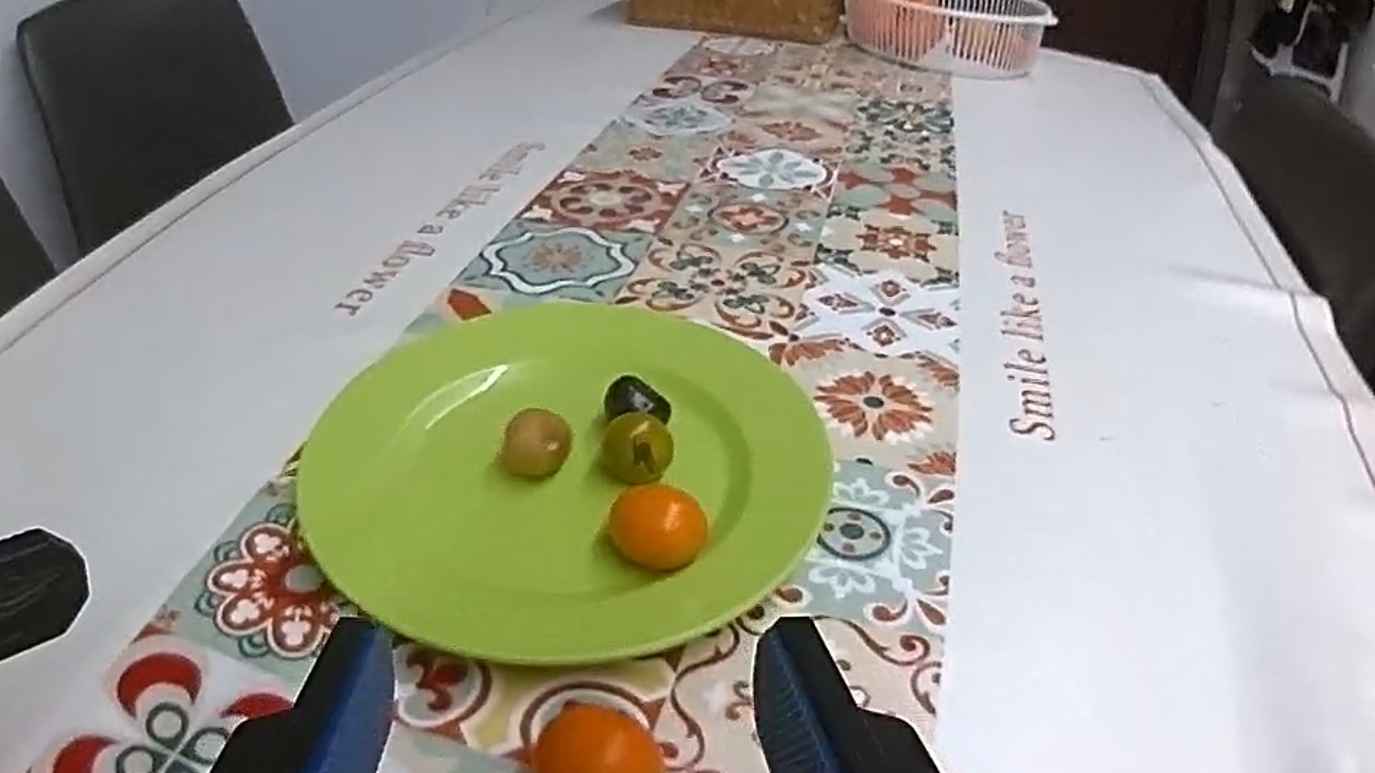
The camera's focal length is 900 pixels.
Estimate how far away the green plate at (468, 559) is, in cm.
36.5
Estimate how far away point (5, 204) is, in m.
0.812
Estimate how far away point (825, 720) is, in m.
0.095
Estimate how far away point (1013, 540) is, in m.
0.337
